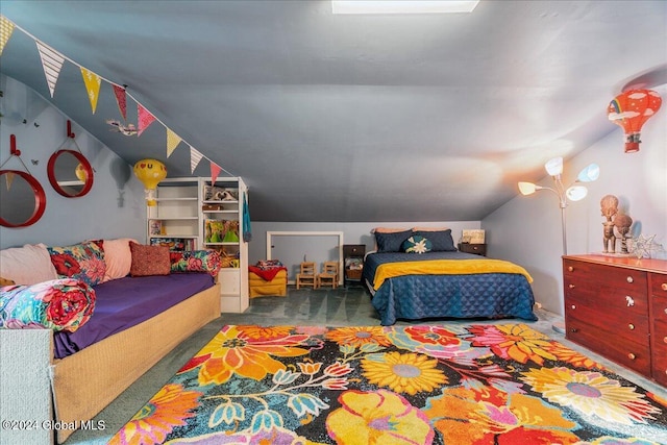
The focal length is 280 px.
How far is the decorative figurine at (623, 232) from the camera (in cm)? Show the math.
Opposite edges: (626, 213), (621, 253)
Physical size ≈ 33.3 cm
Size in the image = √((626 - 621)² + (253 - 213)²) = 40 px
Depth = focal length × physical size / size in the image = 280 × 33.3 / 40 = 233.1 cm
